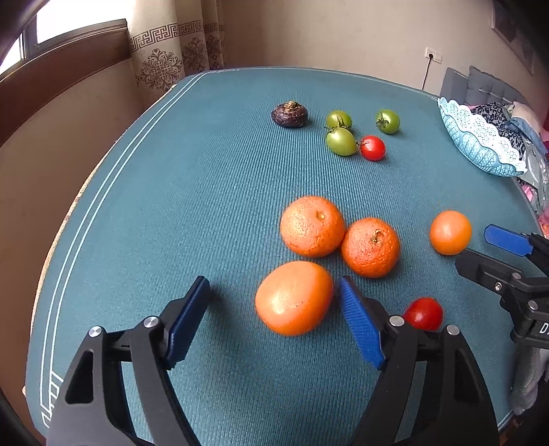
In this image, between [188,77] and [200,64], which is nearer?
[188,77]

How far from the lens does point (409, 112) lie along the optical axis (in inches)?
11.92

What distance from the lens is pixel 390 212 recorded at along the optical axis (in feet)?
0.53

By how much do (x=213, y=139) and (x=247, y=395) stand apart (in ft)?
0.76

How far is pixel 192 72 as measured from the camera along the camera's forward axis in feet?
1.91

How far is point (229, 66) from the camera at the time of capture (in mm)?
1140

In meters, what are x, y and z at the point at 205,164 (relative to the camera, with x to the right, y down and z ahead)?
(-0.064, -0.059, 0.190)

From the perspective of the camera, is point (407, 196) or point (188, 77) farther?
point (188, 77)

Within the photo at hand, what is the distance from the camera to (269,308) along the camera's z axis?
0.300 ft

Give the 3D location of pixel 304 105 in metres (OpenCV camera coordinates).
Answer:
(0.046, -0.174, 0.270)

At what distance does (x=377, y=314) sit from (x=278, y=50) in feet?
5.06

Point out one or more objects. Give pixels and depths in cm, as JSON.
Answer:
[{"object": "bench", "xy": [172, 206], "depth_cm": 16.1}, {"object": "red tomato", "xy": [423, 313], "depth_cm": 9.4}, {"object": "smooth orange", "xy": [293, 298], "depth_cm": 9.0}]

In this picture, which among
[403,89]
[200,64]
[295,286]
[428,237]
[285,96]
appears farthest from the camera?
[200,64]

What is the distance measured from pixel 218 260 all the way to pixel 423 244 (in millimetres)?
160

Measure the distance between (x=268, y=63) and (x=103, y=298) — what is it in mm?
1543

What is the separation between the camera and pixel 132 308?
11.2 centimetres

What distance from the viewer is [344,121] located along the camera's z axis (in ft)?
0.69

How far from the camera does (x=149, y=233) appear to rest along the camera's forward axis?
146 millimetres
